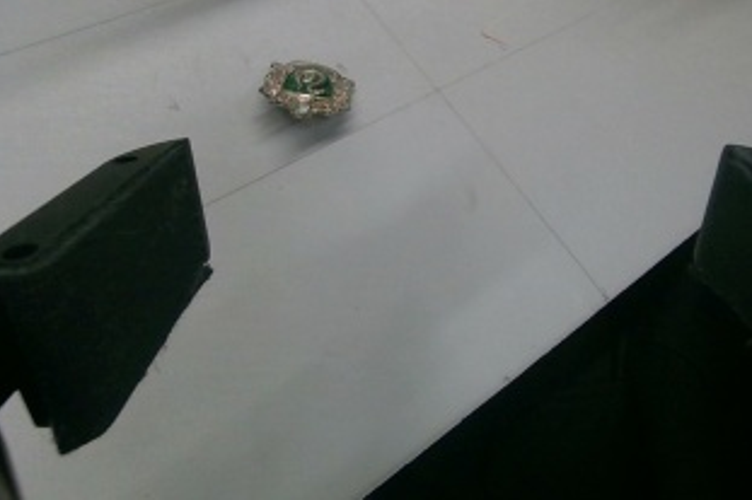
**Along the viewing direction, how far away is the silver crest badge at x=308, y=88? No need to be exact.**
approximately 20 cm

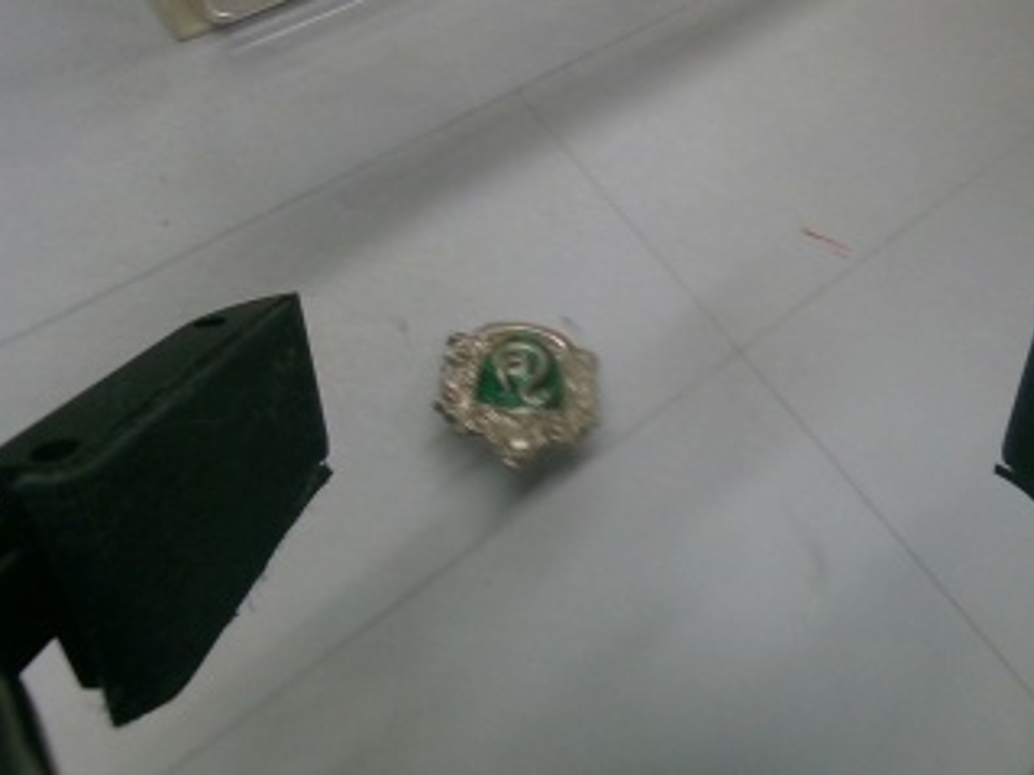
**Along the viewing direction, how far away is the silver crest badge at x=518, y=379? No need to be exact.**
approximately 15 cm

